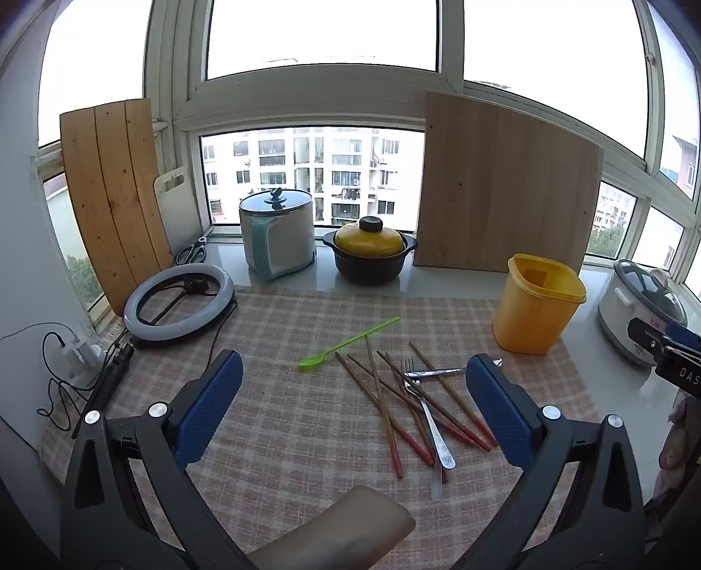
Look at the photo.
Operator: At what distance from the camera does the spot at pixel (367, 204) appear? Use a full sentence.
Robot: The spot at pixel (367, 204) lies at roughly 28.0in from the camera.
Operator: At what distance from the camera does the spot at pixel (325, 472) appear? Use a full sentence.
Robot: The spot at pixel (325, 472) lies at roughly 9.7in from the camera.
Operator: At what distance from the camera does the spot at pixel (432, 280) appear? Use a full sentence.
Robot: The spot at pixel (432, 280) lies at roughly 23.2in from the camera.
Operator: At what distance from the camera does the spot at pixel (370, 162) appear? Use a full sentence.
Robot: The spot at pixel (370, 162) lies at roughly 25.6in from the camera.
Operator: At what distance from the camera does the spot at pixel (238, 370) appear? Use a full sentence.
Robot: The spot at pixel (238, 370) lies at roughly 4.0in from the camera.
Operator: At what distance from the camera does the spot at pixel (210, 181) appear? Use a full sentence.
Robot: The spot at pixel (210, 181) lies at roughly 26.9in from the camera.
